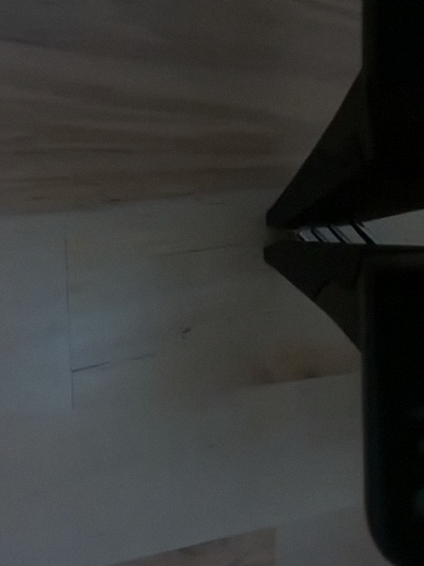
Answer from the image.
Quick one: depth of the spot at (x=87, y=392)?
9.2cm or so.

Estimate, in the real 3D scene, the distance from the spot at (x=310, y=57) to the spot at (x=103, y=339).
Looks like 8.7cm.

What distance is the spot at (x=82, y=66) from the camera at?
Roughly 8.2cm.

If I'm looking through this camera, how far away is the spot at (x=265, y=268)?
10.1cm from the camera.

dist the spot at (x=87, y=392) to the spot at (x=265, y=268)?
It comes to 5.3cm.

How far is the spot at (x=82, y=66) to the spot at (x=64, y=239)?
Close to 3.7cm.

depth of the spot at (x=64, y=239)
Approximately 8.6cm.

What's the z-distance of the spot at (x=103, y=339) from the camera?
9.2cm, roughly.

